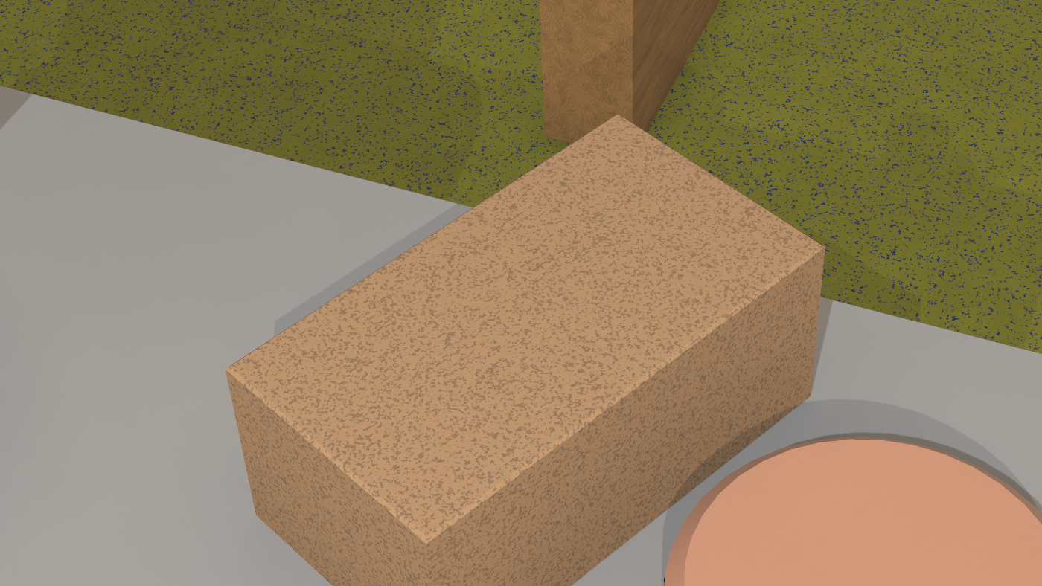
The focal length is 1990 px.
> i need the depth for the surface at (785, 477)
Report lengths in millimeters. Number only.
420
> Distance from the surface at (781, 431) to the box at (532, 374)? Report lengths in millimeters. Number only.
82
> Which object has the greater depth, the box at (532, 374) or the surface at (310, 73)?
surface at (310, 73)
> The surface at (7, 535) is how far from the camera? Report lengths in millimeters. Number only.
461
